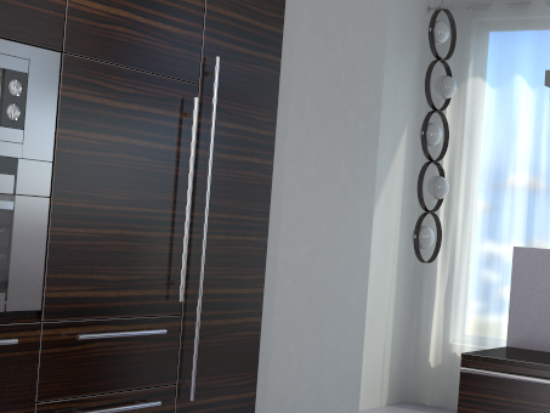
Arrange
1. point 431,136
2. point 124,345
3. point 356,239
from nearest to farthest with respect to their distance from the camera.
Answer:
point 124,345, point 356,239, point 431,136

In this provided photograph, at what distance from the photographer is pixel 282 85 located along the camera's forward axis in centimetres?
531

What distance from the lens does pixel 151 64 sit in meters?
4.44

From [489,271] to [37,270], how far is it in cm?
467

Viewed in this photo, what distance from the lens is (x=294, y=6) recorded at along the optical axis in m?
5.36

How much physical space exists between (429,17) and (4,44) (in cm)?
514

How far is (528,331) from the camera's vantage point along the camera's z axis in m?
4.69

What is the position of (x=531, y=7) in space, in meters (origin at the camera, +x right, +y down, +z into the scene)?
(1.89, -1.46, 7.86)

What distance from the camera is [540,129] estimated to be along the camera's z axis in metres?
7.78

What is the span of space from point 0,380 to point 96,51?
1.28 meters

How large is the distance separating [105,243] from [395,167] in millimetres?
4131

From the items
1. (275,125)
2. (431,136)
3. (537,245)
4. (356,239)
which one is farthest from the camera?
(537,245)

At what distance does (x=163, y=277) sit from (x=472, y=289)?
398 centimetres

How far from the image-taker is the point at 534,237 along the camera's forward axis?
25.5ft

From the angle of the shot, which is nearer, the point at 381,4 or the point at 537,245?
the point at 381,4

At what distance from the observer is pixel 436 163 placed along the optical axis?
7190 mm

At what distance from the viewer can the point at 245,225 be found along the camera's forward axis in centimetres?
502

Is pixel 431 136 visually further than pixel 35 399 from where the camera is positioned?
Yes

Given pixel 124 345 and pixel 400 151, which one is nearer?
pixel 124 345

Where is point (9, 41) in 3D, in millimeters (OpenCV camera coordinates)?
(-929, -576, 3833)

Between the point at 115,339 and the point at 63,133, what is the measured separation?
0.87 m

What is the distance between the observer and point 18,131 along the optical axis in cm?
389

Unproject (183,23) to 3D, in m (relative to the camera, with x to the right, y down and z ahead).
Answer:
(-0.38, -0.77, 4.59)
